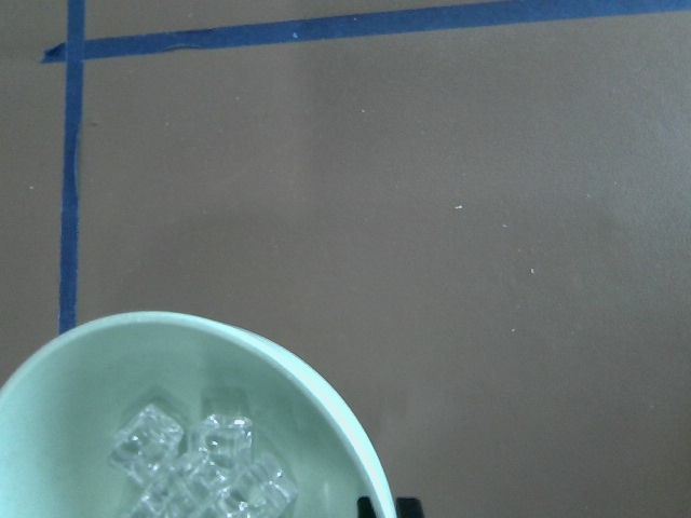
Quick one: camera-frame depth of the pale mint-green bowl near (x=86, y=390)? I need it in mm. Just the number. 172
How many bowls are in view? There is one bowl.
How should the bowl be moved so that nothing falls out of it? Keep it level and move slowly.
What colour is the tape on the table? The tape is blue.
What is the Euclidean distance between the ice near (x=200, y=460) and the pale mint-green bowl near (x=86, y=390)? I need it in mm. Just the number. 46
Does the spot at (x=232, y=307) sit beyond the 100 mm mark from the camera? Yes
